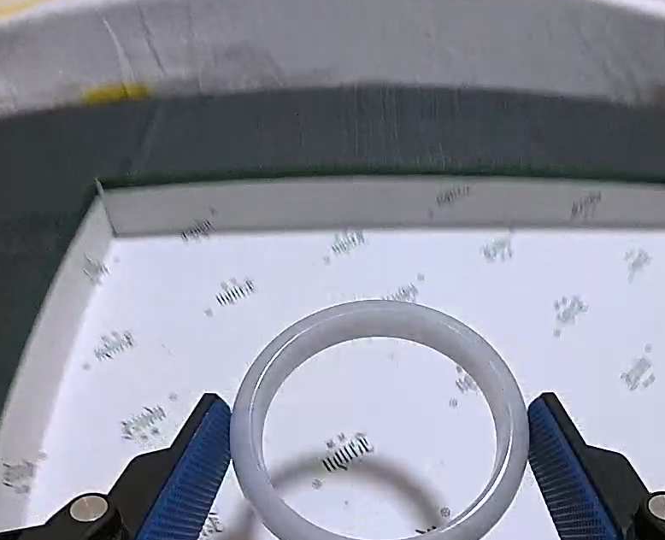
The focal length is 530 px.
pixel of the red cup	red cup not found
deeper of point column 269, row 252 and point column 180, row 362	point column 269, row 252
the shallow open box located at column 595, row 266 depth value	235 millimeters
larger camera distance point column 206, row 94 or point column 138, row 275	point column 206, row 94
